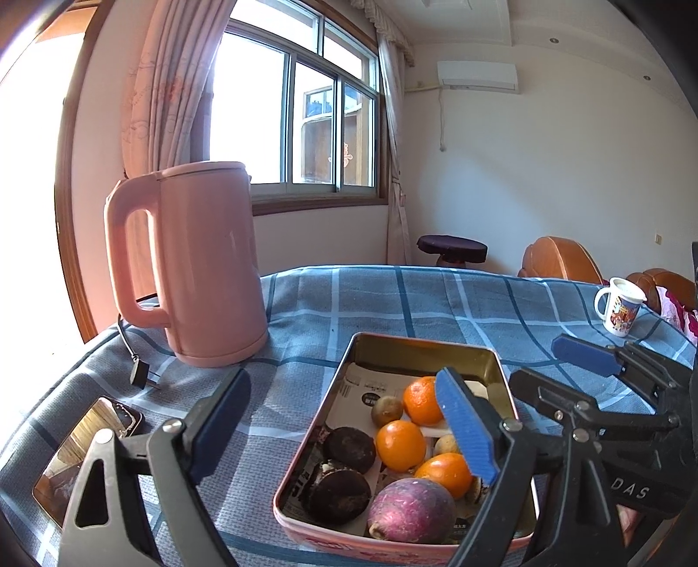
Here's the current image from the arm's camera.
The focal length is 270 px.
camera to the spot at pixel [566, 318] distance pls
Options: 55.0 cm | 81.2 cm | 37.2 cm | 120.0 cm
37.2 cm
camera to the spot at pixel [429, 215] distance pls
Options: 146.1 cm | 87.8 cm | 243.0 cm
243.0 cm
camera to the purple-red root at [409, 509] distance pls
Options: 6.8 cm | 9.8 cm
9.8 cm
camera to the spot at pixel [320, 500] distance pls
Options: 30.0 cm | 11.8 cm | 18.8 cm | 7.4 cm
11.8 cm
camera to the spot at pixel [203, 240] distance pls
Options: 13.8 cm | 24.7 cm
24.7 cm
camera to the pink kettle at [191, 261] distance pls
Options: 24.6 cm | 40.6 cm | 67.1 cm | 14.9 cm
24.6 cm
